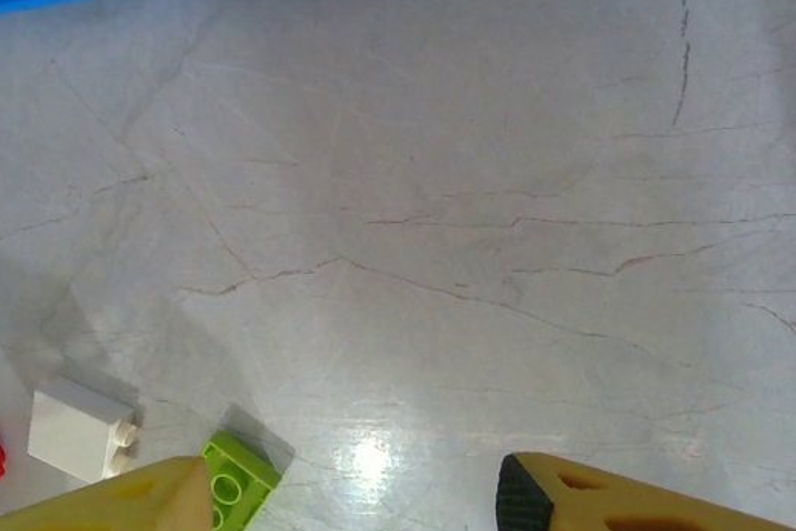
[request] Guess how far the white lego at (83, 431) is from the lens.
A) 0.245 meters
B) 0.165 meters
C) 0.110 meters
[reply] A
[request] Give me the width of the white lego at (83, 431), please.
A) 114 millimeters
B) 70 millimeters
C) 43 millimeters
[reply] C
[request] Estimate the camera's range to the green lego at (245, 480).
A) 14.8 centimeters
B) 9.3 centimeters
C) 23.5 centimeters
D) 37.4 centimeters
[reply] C
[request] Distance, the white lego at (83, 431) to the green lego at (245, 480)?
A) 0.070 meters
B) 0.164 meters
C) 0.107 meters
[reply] A
